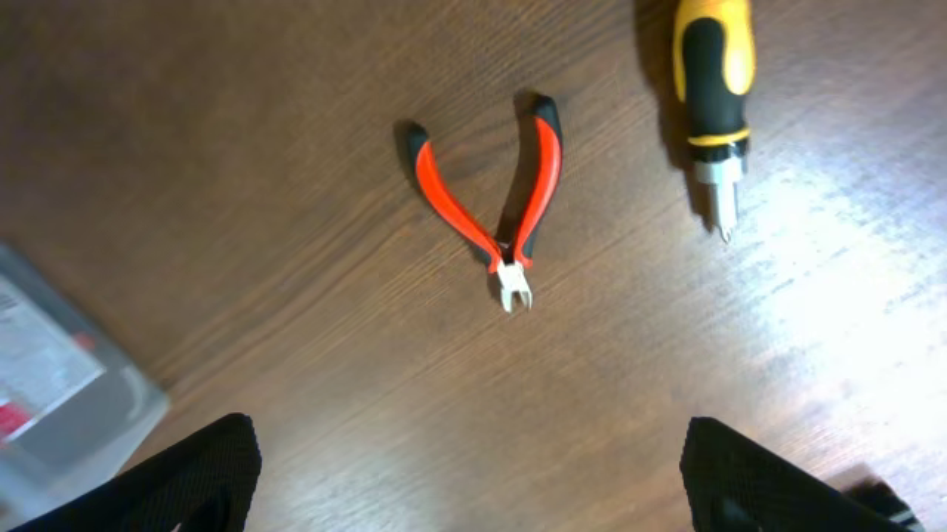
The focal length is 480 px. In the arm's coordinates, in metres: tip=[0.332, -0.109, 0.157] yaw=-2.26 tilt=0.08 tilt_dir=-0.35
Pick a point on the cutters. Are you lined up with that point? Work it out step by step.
Cutters: pixel (506, 250)
Where the gripper would land: (479, 223)
Gap right in the image ≈ 0.014 m
Gap up in the image ≈ -0.016 m
Image right, in the arm's axes = (cos(yaw), sin(yaw)) = (cos(-2.26), sin(-2.26)) = (-0.636, -0.772)
Image up, in the arm's axes = (-sin(yaw), cos(yaw)) = (0.772, -0.636)
Move = gap right · image right + gap up · image up = 0.014 · (-0.636, -0.772) + (-0.016) · (0.772, -0.636) = (-0.021, -0.001) m
Target = tip + move = (0.332, -0.109) + (-0.021, -0.001) = (0.311, -0.110) m
Length of the move = √((-0.021)² + (-0.001)²) = 0.021 m
Lined up (within 0.02 m)? 0.021 ≥ 0.02, so no
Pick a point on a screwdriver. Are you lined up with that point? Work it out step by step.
Screwdriver: pixel (713, 74)
Where the gripper would land: (479, 223)
Gap right in the image ≈ 0.097 m
Gap up in the image ≈ 0.071 m
Image right, in the arm's axes = (cos(yaw), sin(yaw)) = (cos(-2.26), sin(-2.26)) = (-0.636, -0.772)
Image up, in the arm's axes = (-sin(yaw), cos(yaw)) = (0.772, -0.636)
Move = gap right · image right + gap up · image up = 0.097 · (-0.636, -0.772) + 0.071 · (0.772, -0.636) = (-0.007, -0.120) m
Target = tip + move = (0.332, -0.109) + (-0.007, -0.120) = (0.325, -0.229) m
Length of the move = √((-0.007)² + (-0.120)²) = 0.120 m
Lined up (within 0.02 m)? 0.120 ≥ 0.02, so no
